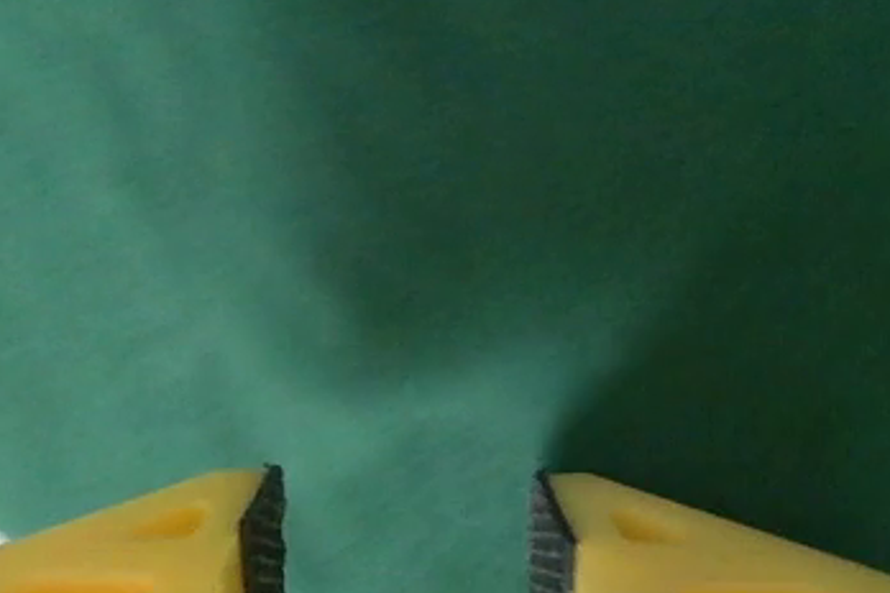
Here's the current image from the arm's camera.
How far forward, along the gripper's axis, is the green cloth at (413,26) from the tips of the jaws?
Approximately 2.2cm.
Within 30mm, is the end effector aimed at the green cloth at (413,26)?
No.
